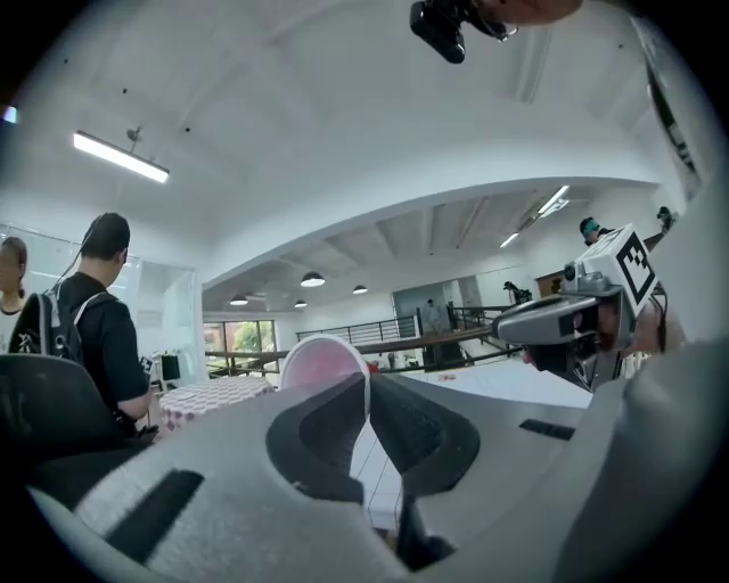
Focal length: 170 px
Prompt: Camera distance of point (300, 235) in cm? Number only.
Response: 157

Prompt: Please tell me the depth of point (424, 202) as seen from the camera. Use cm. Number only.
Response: 129

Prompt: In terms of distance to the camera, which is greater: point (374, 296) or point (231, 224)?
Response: point (374, 296)

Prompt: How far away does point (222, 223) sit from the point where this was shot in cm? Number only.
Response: 211

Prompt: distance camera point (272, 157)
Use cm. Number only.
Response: 185

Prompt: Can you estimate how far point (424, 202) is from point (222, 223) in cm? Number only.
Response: 280

